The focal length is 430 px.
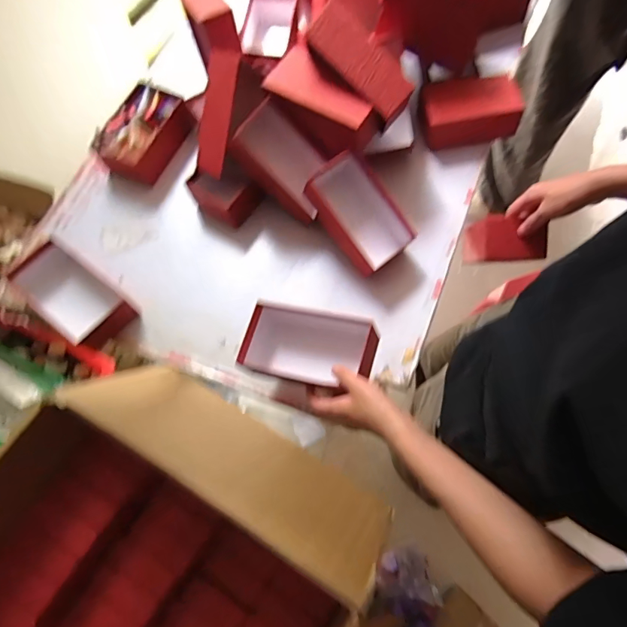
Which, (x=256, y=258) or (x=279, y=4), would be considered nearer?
(x=256, y=258)

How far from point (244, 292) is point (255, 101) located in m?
0.28

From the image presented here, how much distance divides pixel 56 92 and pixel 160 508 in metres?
1.62

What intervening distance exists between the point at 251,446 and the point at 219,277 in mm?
441

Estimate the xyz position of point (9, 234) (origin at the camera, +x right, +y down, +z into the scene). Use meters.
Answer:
(-0.669, -0.168, 1.070)

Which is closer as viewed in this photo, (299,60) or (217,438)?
(299,60)

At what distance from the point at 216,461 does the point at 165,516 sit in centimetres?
26.5

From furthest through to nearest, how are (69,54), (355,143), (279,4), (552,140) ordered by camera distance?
(69,54) → (552,140) → (279,4) → (355,143)

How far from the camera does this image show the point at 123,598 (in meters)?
0.91

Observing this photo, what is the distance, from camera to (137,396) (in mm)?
933

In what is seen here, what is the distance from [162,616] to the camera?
0.99 meters

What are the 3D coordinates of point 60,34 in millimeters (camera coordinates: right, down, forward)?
(-900, -995, 1788)

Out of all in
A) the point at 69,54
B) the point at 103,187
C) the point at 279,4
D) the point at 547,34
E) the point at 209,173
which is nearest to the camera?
the point at 209,173

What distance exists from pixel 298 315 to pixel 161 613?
880 millimetres

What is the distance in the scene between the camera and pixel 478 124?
72.2 centimetres

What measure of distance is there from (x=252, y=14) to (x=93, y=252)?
54.4cm

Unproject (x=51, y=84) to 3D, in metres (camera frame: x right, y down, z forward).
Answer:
(-0.948, -0.827, 1.801)

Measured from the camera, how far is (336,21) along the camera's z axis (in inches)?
24.82

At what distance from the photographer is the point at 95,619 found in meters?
0.89

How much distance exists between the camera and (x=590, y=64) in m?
1.00

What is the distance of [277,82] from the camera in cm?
64.6

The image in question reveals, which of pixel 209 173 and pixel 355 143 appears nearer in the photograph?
pixel 355 143

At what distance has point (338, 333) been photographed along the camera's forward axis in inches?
22.38
